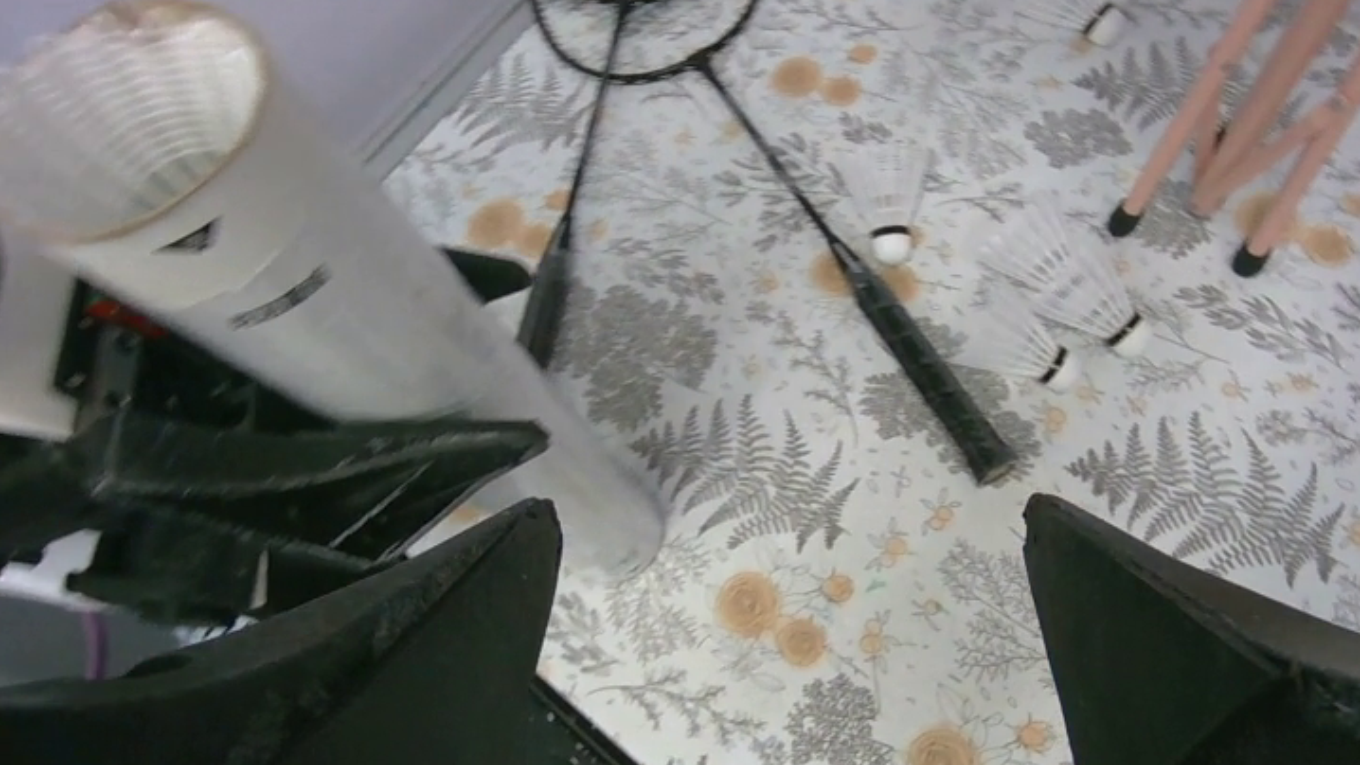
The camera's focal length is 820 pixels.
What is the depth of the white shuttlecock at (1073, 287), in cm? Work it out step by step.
True span ≈ 11.7 cm
Edges: (1009, 220), (1138, 354)
Span in the image = √((1138 − 1009)² + (354 − 220)²) = 186 px
Distance = focal length × true span / span in the image = 820 × 11.7 / 186 = 51.6 cm
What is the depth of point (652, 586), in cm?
52.6
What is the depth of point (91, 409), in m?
0.230
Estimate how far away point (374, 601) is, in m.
0.095
